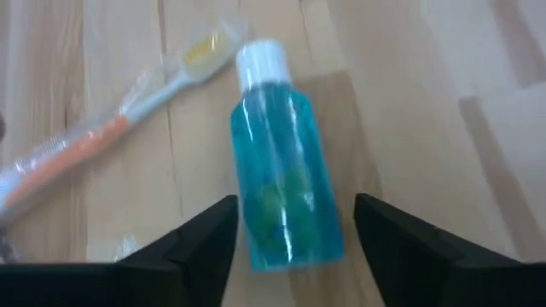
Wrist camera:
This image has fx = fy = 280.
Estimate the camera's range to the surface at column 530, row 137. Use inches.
4.7 in
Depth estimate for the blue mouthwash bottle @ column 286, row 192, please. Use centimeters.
9.5 cm
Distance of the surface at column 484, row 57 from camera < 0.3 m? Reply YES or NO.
YES
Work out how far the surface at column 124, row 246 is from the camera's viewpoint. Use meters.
0.122 m
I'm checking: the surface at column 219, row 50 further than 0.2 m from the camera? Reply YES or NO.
NO
